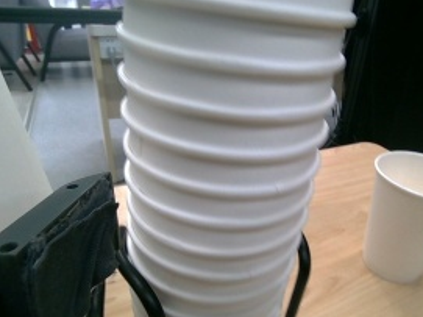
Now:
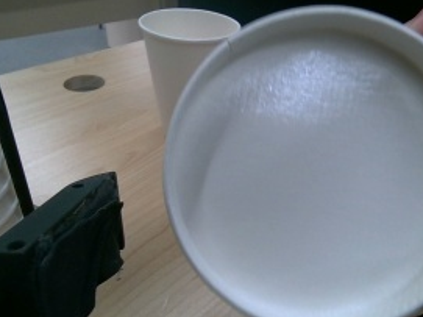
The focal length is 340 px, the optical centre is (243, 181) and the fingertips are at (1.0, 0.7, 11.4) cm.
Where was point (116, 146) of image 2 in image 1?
[319, 266]
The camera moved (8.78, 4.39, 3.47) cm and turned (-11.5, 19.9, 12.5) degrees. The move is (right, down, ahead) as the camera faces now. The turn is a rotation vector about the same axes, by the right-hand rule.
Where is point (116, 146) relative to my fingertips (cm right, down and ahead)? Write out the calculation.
In image 1: (319, 266)
Lens distortion: small
Without the rotation = (319, 266) rotated by (11.5, -19.9, -12.5) degrees = (208, 190)
Shift in x = 208 - 116 = 92 px
Pixels from centre = 208 - 243 = -35 px
Depth = (focal length * move right - pixels from centre * move ahead) / shift = (340 * 8.78 - (-35) * 3.47) / 92 = (2985.2 - (-121.45)) / 92 = 3106.65 / 92 = 33.8 cm
Right of the camera = (x - centre x) * depth / focal length = (116 - 243) * 33.8 / 340 = -12.6 cm
Down from the camera = (y - centre y) * depth / focal length = (146 - 181) * 33.8 / 340 = -3.5 cm
From the fingertips = (right, down, depth) - fingertips = (-12.6, -3.5, 33.8) - (1.0, 0.7, 11.4) = (-13.6, -4.2, 22.4) cm
Between the fingers? no
